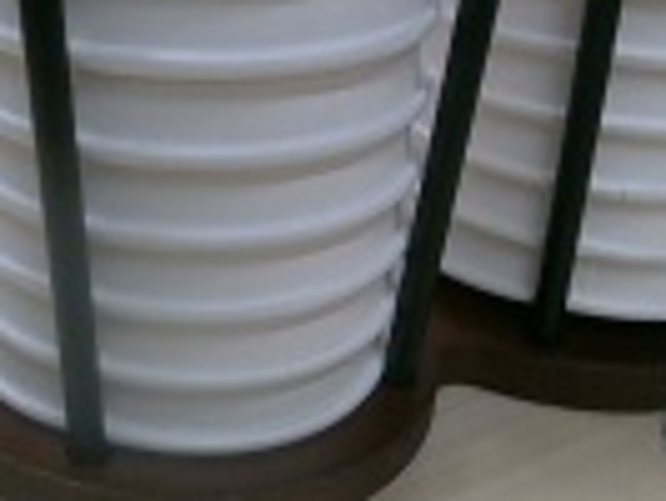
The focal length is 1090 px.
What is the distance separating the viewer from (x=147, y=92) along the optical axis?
0.161m

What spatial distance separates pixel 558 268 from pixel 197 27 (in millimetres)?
105

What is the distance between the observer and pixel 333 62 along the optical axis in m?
0.167

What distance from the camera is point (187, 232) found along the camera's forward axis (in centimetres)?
17.2

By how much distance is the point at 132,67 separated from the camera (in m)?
0.157

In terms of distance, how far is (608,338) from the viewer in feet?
0.801

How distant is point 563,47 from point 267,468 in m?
0.098

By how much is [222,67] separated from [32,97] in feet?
0.094

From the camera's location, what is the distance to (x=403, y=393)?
0.220 meters

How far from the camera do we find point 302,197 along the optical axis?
0.178m

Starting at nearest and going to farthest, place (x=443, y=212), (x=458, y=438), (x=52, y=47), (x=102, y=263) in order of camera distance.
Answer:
(x=52, y=47), (x=102, y=263), (x=443, y=212), (x=458, y=438)

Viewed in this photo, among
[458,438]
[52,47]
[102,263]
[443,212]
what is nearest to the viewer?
[52,47]

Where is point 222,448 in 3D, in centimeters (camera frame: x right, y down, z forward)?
(-2.0, 3.5, 19.4)

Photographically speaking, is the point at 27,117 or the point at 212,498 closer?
the point at 27,117

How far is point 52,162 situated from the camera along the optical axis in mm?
161

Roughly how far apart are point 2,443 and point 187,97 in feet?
0.248

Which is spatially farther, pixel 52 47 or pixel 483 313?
pixel 483 313

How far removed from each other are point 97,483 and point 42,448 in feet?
0.045

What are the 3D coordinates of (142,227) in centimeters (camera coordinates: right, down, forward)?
(-3.1, -0.4, 17.1)

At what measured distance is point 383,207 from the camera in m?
0.190

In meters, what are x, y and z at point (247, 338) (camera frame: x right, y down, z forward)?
(-0.015, 0.015, 0.186)

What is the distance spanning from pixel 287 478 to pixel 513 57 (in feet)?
0.311
